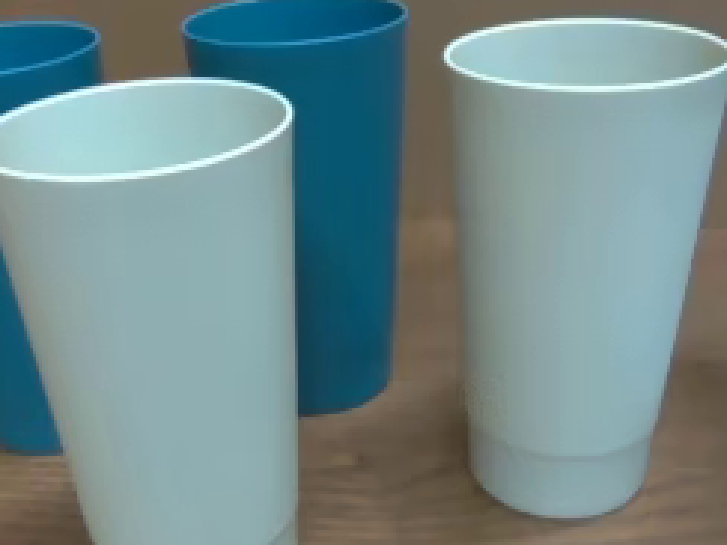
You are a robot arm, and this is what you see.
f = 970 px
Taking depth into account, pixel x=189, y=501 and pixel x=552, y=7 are 0.39 meters apart.
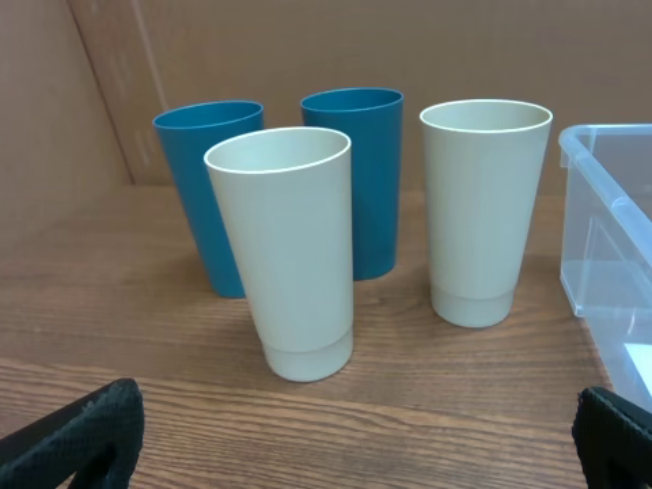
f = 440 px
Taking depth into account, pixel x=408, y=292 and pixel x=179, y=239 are 0.30 meters apart.
